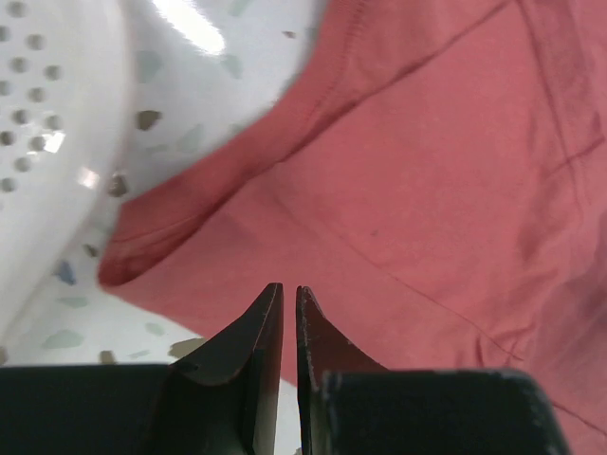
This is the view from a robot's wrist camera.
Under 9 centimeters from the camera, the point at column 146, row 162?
no
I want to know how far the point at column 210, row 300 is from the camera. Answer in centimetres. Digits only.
20.8
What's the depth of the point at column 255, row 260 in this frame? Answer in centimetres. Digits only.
20.5
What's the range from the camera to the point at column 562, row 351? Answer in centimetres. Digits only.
29.6
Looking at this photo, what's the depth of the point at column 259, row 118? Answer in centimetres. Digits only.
18.5
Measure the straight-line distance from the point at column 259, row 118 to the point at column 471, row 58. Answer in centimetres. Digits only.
12.1
